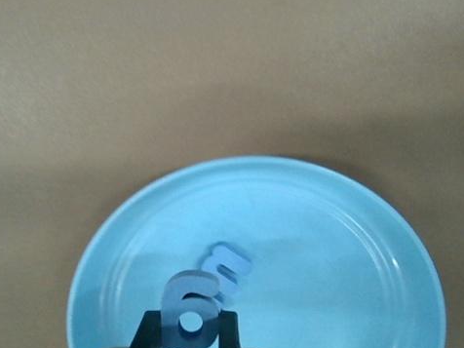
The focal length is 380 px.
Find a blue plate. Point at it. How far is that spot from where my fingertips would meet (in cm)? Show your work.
Where the fingertips would meet: at (189, 344), depth ~ 16.4 cm
Blue plate: at (341, 292), depth ~ 21.0 cm
Forward = object depth - fingertip depth = 21.0 - 16.4 = 4.6 cm
Right of the fingertips ~ 8.2 cm
Down from the fingertips ~ -1.1 cm
Total distance = sqrt(forward**2 + right**2 + down**2) = sqrt(4.6**2 + 8.2**2 + (-1.1)**2) = 9.5 cm
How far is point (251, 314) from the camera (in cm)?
21.6
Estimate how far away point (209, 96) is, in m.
0.196
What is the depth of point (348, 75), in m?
0.191
